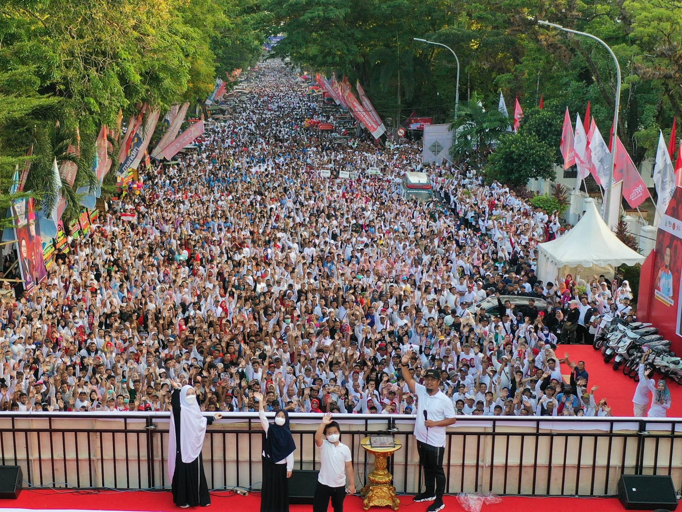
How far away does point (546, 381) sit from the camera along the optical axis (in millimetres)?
11640

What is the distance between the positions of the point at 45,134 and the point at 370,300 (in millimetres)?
9106

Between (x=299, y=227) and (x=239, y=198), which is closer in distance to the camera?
(x=299, y=227)

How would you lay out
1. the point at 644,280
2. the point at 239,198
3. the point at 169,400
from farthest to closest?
the point at 239,198, the point at 644,280, the point at 169,400

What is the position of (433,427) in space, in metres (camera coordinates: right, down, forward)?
(0.84, 1.55, 7.46)

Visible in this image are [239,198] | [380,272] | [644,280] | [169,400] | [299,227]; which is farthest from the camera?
[239,198]

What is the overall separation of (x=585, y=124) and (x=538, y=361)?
13.6 m

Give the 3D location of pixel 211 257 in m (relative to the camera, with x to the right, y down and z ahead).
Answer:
(-3.16, 0.05, 19.91)

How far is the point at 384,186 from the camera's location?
105ft

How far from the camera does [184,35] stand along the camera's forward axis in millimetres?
28068

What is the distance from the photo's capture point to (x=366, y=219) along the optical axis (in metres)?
24.4

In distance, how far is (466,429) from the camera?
795 centimetres

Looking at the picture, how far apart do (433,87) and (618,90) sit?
32224 mm

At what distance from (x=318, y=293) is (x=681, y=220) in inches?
263

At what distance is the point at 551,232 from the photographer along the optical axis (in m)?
23.1

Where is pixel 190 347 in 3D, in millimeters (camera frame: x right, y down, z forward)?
(-2399, 1455, 13016)

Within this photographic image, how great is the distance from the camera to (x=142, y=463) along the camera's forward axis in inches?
312

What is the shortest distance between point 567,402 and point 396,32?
40.7 meters

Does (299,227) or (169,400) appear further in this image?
(299,227)

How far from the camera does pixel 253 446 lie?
26.2 feet

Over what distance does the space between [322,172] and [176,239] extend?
409 inches

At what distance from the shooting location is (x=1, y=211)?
18.5 meters

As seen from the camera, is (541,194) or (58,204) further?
(541,194)
